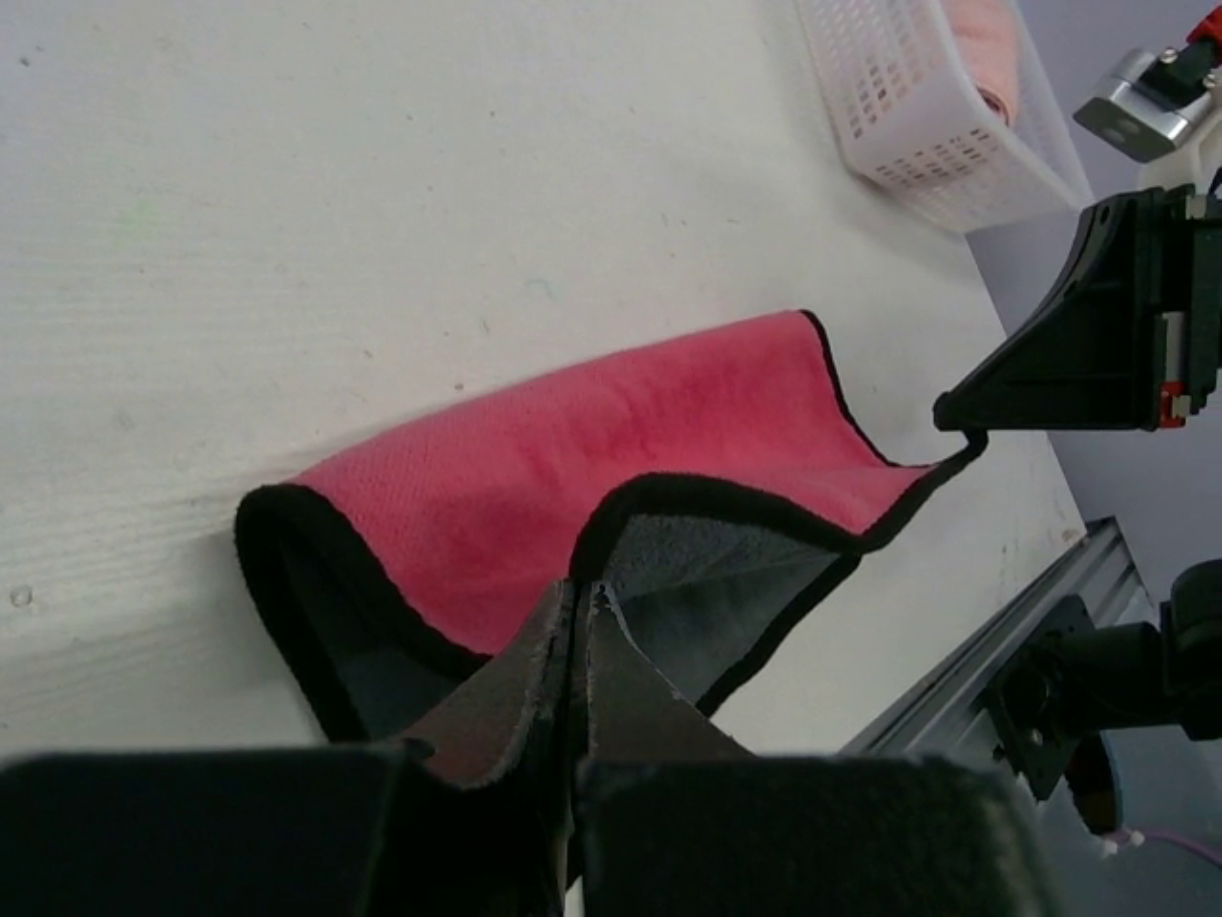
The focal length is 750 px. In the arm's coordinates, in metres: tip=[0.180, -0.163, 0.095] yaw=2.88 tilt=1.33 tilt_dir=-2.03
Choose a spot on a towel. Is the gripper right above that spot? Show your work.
Towel: pixel (770, 472)
Going straight down, the gripper lands at: (437, 633)
Gap right in the image ≈ 0.155 m
Gap up in the image ≈ 0.091 m
Image right, in the arm's axes = (cos(yaw), sin(yaw)) = (cos(2.88), sin(2.88)) = (-0.966, 0.259)
Image up, in the arm's axes = (-sin(yaw), cos(yaw)) = (-0.259, -0.966)
Move = gap right · image right + gap up · image up = 0.155 · (-0.966, 0.259) + 0.091 · (-0.259, -0.966) = (-0.173, -0.048) m
Goal = tip + move = (0.180, -0.163) + (-0.173, -0.048) = (0.007, -0.211) m
Distance to move = √((-0.173)² + (-0.048)²) = 0.180 m
Lined up (within 0.02 m)? 0.180 ≥ 0.02, so no
